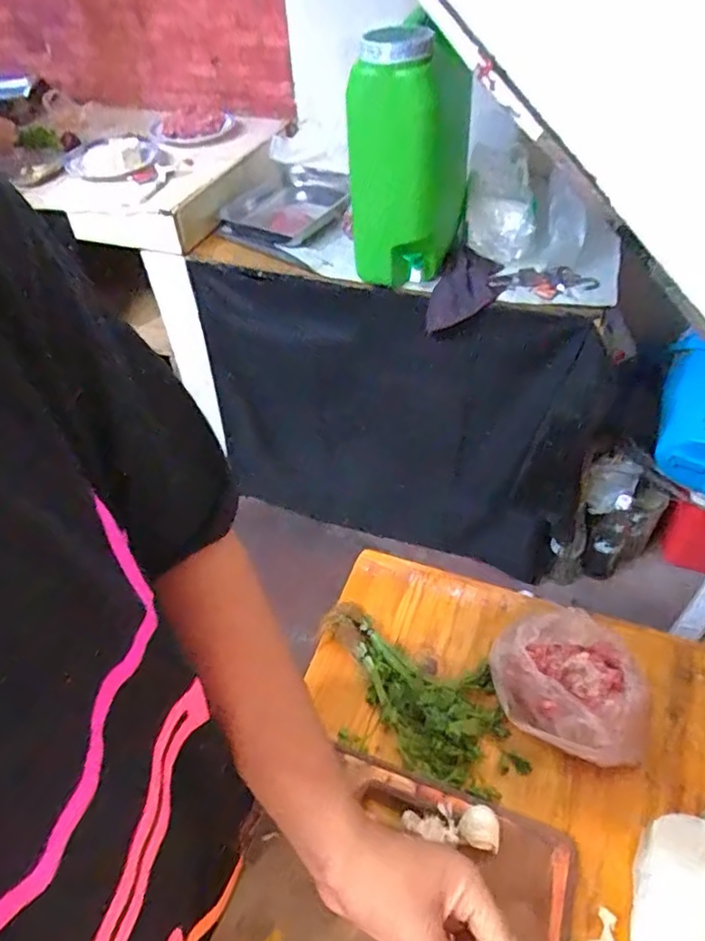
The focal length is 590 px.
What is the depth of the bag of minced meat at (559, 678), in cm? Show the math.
Endpoints: (493, 687), (647, 687)
Actual size ≈ 16.2 cm
Size in the image = 647 - 493 = 154 px
Distance = focal length · actual size / size in the image = 590 · 16.2 / 154 = 62.1 cm
